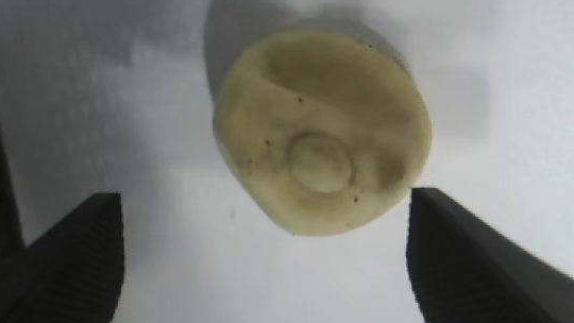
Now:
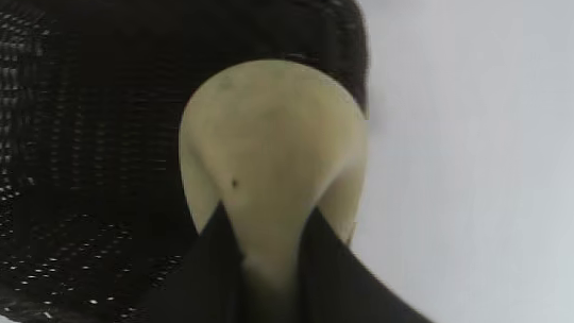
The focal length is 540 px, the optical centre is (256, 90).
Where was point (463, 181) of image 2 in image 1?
[172, 143]
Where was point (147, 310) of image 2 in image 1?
on the gripper
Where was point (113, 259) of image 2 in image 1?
out of view
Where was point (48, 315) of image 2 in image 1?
out of view
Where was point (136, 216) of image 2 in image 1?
out of view
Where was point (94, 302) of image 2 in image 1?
out of view
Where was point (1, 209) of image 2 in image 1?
out of view
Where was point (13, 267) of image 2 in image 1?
out of view
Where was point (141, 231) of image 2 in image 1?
out of view
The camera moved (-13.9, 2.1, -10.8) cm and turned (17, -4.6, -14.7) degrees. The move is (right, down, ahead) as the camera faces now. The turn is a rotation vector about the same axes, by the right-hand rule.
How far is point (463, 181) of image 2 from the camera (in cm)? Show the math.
Match in image 1: (172, 143)
Lens distortion: small
Corrected for the turn = (172, 143) rotated by (-17, 4.6, 14.7) degrees = (179, 292)
Shift in x = 179 - 463 = -284 px
Pixels from centre = 179 - 256 = -77 px
Depth = (focal length × move right - pixels from centre × move ahead) / shift = (540 × (-13.9) - (-77) × (-10.8)) / (-284) = (-7506 - 831.6) / (-284) = -8337.6 / (-284) = 29.4 cm
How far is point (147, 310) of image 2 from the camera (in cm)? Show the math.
Match in image 1: it moves with the camera, so can't triangulate
Depth by eye ≈ 7.3 cm
